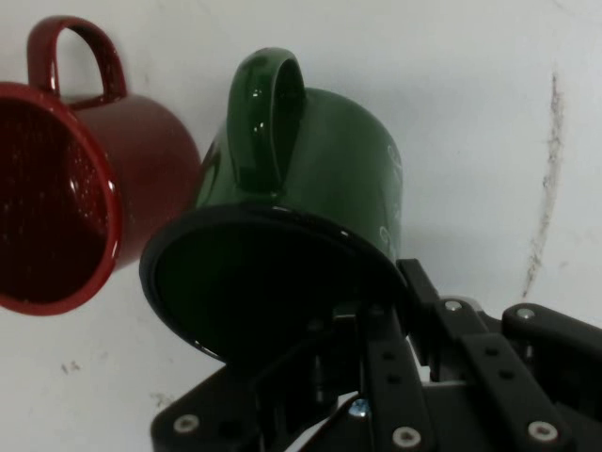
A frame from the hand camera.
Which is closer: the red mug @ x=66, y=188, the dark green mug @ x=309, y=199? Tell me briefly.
Closer: the dark green mug
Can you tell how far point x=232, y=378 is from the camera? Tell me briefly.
Maybe 124 mm.
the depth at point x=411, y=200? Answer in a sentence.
The depth is 273 mm.
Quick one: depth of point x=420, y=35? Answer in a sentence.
Point x=420, y=35 sits about 254 mm away.
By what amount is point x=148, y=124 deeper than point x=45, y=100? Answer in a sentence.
Point x=148, y=124 is farther by 50 mm.
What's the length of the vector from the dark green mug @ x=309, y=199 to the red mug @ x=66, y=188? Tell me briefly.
Around 209 mm, point to point.
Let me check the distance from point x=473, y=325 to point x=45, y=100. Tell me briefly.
About 173 mm.
